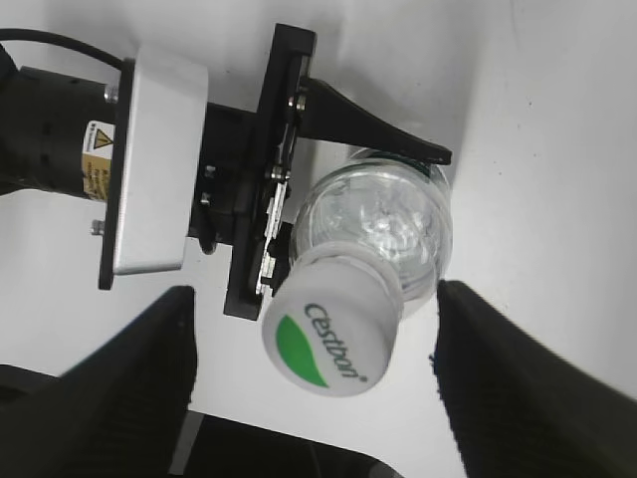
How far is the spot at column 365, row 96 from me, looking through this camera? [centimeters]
27.0 cm
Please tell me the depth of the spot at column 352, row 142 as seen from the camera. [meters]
0.211 m
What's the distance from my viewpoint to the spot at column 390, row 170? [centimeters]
16.6 cm
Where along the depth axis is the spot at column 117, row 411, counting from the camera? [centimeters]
7.6 cm
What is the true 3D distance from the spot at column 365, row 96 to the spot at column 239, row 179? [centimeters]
10.7 cm
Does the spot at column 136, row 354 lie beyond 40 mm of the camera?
yes
